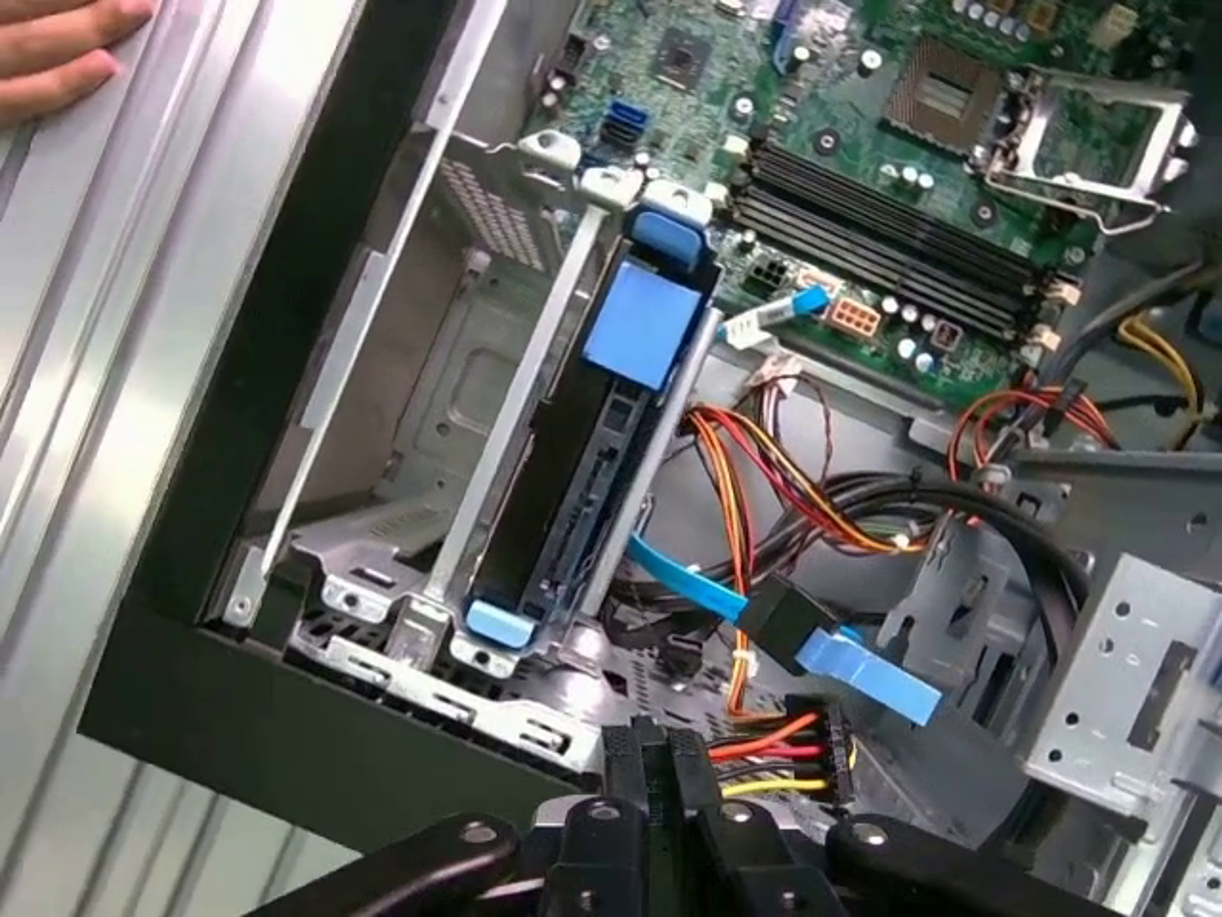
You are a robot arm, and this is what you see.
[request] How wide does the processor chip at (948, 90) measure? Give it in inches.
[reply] 1.6 in
